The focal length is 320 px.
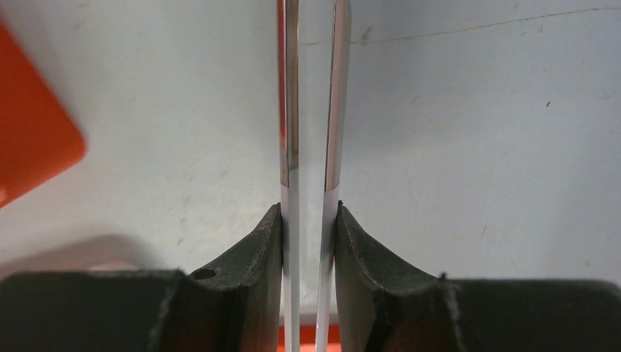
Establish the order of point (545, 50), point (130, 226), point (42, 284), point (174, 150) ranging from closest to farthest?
point (42, 284) < point (545, 50) < point (174, 150) < point (130, 226)

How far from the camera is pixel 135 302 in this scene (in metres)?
0.032

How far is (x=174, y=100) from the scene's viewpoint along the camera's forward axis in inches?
6.15

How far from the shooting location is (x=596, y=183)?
16.5 centimetres

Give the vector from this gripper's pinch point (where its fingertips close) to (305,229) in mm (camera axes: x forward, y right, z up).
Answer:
(30, -3, -14)

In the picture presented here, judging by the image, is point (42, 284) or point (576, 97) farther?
point (576, 97)

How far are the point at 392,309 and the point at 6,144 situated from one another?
0.563 feet

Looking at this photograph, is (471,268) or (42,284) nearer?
(42,284)

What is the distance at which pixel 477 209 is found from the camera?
176 mm

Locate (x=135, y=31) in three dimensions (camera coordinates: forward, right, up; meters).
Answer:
(0.142, -0.081, 0.066)

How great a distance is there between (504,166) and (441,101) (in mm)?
51

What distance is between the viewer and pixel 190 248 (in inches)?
7.82

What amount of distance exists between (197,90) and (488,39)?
0.135 metres

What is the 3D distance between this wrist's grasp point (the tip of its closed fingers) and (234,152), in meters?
0.052

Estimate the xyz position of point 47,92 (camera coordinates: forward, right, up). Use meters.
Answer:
(0.155, -0.132, 0.041)

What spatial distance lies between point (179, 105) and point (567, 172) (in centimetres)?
20.3

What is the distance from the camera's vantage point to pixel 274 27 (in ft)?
0.455

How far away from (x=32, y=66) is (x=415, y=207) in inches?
8.13

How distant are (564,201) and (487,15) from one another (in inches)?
4.36

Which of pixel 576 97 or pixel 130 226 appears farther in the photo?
pixel 130 226

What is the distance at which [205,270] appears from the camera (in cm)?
7.7

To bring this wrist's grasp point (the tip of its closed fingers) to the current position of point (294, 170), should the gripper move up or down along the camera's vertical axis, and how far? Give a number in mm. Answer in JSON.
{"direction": "up", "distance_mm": 19}

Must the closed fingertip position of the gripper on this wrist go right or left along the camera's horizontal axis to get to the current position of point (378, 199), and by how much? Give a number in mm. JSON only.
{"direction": "right", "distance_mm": 38}

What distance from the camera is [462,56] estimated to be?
14.0 centimetres

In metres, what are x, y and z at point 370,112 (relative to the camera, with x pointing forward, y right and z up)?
(0.154, 0.028, 0.031)

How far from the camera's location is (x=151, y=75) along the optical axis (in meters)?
0.151

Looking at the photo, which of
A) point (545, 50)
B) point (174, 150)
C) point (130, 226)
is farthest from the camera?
point (130, 226)
